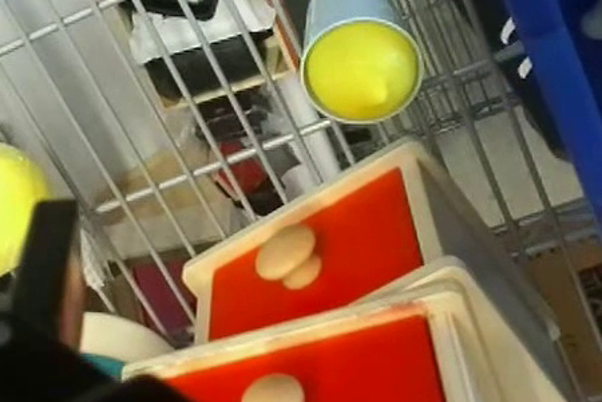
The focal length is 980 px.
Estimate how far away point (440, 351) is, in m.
0.37
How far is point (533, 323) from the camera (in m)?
0.46
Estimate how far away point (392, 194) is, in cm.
47.0
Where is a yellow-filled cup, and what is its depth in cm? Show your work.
Location: (360, 70)
Endpoints: (304, 48), (419, 48)
Apparent size = 419 − 304 = 115 px
Actual size ≈ 4.6 cm
Depth = focal length × actual size ÷ apparent size = 980 × 4.6 ÷ 115 = 39.2 cm
